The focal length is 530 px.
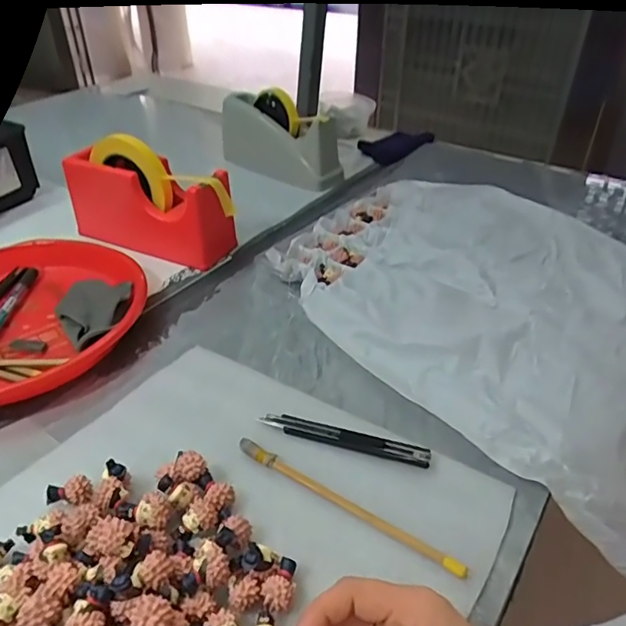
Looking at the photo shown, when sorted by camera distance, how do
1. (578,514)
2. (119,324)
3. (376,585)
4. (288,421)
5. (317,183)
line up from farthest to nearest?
(317,183) → (119,324) → (288,421) → (578,514) → (376,585)

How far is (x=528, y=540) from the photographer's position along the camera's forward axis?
1.189ft

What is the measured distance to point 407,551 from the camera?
13.80 inches

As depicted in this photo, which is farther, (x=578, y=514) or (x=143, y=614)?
(x=578, y=514)

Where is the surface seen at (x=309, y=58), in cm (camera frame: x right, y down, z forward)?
(-0.7, -48.1, 100.6)

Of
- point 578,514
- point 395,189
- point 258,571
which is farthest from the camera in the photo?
point 395,189

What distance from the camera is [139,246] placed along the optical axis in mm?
697

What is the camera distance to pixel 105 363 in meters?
0.510

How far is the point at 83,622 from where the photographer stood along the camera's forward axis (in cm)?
28.1

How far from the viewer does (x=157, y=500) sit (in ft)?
1.148

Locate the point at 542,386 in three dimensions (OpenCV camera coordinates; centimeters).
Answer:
(18.5, 5.9, 42.8)

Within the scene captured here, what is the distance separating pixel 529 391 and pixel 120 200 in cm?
51.9

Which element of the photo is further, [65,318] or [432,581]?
[65,318]

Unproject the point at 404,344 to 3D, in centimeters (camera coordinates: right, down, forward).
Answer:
(8.3, 2.8, 47.9)

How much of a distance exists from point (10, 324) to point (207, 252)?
0.224 m

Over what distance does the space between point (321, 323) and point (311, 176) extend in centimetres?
42.1

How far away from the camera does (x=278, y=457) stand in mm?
409

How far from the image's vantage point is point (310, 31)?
3.217 ft

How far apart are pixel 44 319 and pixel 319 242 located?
0.330 m

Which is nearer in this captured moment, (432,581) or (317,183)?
(432,581)

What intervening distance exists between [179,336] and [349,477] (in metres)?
0.245

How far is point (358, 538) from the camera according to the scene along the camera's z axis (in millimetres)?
360

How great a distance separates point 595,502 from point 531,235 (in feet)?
1.063
